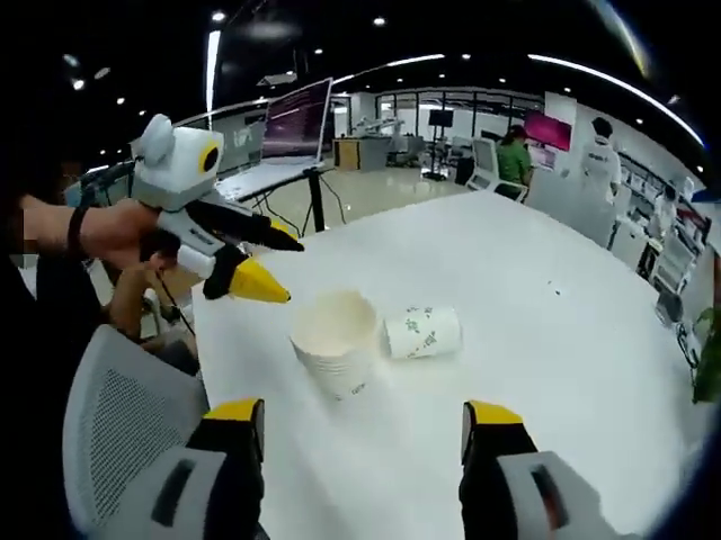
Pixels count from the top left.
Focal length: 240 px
How far does point (469,443) lie from the point of view of this shot? No need to be exact. Spell it out.
Seven centimetres
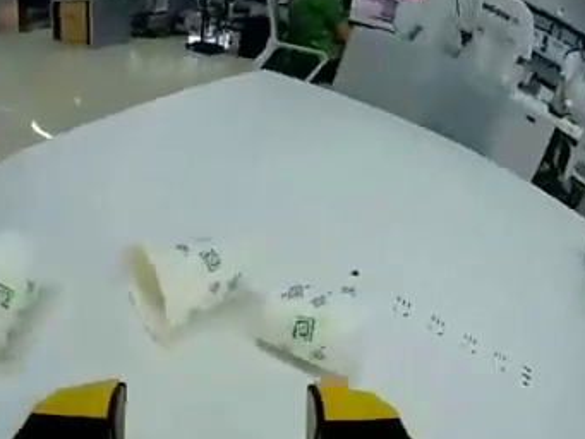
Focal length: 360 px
How far does point (74,69) lie from the point of view of this shot? No need to be exact. Spell it out.
Two hundred ninety-five centimetres
